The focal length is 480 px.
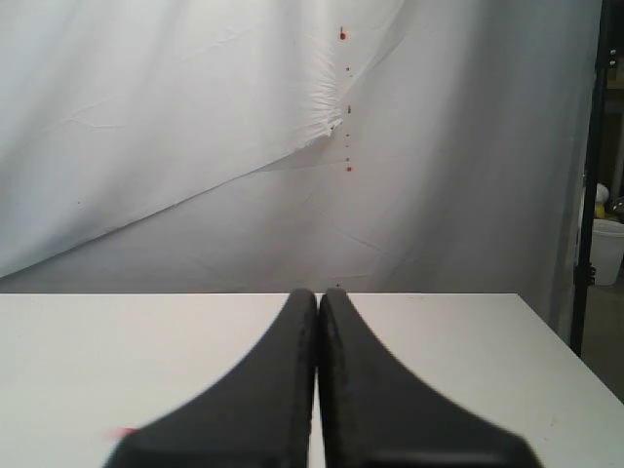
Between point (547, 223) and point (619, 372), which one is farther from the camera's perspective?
point (619, 372)

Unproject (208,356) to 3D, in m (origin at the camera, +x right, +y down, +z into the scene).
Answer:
(-0.118, 0.162, 0.550)

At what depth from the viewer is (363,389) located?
7.2 cm

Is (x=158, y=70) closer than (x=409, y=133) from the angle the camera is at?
Yes

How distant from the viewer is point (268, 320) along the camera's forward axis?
632 mm

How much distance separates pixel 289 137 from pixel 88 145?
1.223ft

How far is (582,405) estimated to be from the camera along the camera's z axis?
0.473m

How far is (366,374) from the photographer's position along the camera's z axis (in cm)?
7.7

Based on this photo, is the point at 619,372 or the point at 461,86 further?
the point at 619,372

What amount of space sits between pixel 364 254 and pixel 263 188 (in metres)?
0.244

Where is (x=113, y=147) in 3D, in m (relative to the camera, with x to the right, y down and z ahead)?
(-0.369, -0.125, 0.903)

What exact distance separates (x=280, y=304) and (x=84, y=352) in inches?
9.81

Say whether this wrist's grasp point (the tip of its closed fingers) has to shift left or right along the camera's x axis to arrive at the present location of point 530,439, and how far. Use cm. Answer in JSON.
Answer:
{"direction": "right", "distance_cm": 19.2}

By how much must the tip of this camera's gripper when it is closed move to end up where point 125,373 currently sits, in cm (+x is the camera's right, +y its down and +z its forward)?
(-20.0, 13.6, 39.8)

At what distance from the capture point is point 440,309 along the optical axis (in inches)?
26.16

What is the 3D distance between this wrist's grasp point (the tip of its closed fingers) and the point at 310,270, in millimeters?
866

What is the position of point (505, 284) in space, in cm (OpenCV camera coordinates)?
(40.4, 14.5, 100.6)

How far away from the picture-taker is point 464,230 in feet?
3.198

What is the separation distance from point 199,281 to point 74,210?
275 millimetres

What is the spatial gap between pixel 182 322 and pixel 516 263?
69.5cm

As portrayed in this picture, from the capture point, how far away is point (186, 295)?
70.1cm

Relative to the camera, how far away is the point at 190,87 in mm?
874

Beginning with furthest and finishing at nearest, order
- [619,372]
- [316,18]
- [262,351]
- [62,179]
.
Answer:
[619,372]
[62,179]
[316,18]
[262,351]

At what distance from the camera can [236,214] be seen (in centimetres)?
95.0

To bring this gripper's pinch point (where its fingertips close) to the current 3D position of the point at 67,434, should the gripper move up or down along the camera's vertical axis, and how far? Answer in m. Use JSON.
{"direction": "down", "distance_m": 0.161}

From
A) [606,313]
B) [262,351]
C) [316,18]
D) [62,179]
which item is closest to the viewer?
[262,351]

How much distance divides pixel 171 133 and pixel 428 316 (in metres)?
0.568
